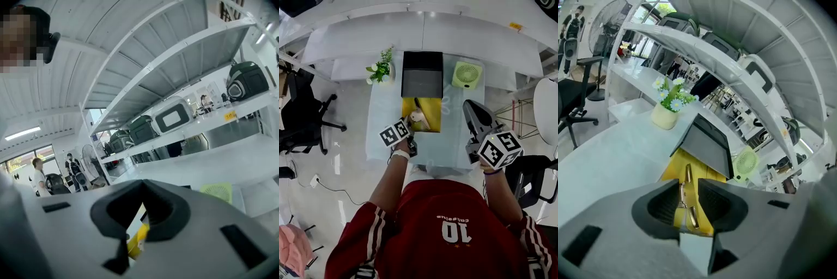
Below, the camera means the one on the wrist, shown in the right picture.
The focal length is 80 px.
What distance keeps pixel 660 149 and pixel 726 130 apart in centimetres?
80.1

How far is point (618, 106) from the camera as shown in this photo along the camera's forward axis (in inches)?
27.36

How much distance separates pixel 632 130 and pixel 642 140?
0.046 m

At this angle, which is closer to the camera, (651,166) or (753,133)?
(651,166)

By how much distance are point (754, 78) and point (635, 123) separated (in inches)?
28.12

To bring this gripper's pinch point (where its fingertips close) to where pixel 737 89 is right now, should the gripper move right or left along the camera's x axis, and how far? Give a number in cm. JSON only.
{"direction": "right", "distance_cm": 41.8}

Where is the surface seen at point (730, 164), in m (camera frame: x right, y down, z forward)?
(0.125, 0.092, 0.293)

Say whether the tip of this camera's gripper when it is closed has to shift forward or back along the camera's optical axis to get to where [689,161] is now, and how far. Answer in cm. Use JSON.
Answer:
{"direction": "forward", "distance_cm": 16.2}

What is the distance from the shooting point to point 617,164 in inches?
5.11

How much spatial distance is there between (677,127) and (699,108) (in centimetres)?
50.9

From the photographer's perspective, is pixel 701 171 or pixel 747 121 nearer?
pixel 701 171

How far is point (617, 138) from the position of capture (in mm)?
158

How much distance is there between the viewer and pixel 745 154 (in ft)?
1.189

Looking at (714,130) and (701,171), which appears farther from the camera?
(714,130)

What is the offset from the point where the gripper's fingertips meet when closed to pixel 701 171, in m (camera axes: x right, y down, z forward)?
(0.021, 0.060, 0.168)

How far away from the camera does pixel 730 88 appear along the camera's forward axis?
0.775m

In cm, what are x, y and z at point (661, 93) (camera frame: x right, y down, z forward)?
(-9.4, -12.6, 19.2)

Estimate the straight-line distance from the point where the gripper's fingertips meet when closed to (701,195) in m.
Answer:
0.030

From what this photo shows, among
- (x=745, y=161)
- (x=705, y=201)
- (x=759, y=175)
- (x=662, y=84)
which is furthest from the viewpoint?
(x=759, y=175)

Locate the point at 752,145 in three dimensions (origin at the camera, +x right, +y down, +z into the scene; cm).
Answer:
(218.2, 22.8, 301.2)

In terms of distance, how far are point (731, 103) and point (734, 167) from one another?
4.959 meters

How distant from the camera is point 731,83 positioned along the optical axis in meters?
0.658

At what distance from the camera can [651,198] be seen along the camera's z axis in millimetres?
53

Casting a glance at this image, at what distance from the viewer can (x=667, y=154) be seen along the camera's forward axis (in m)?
0.242

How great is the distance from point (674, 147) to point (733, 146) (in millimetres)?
633

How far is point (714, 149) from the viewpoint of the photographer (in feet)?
1.030

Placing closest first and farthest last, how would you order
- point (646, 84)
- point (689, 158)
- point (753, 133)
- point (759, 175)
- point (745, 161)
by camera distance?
point (689, 158), point (745, 161), point (646, 84), point (759, 175), point (753, 133)
